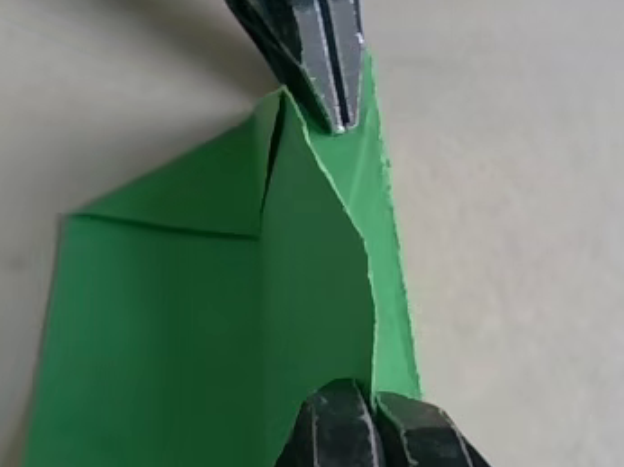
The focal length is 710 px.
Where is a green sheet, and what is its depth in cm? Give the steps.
Location: (226, 283)
Endpoints: (52, 296), (414, 360)
Apparent size = sqrt((414 - 52)**2 + (360 - 296)**2) = 368 px
Real size ~ 7.3 cm
Distance from the camera = focal length * real size / apparent size = 710 * 7.3 / 368 = 14.1 cm
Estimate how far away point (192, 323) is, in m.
0.14
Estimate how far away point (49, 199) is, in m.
0.15
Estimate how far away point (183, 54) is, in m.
0.18
